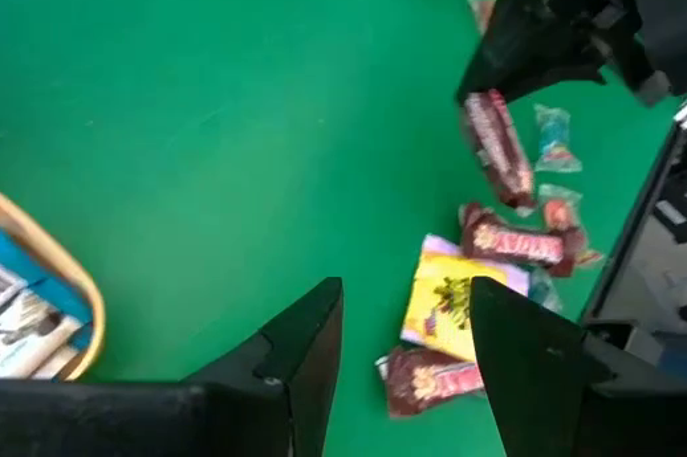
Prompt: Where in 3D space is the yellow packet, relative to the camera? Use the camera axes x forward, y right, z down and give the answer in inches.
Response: 10.6, 2.1, 2.5

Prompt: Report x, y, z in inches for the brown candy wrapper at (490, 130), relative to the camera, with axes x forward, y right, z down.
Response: 10.2, 3.3, -2.2

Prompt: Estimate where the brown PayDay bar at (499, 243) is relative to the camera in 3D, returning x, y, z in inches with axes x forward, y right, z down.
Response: 11.8, 4.1, 0.6

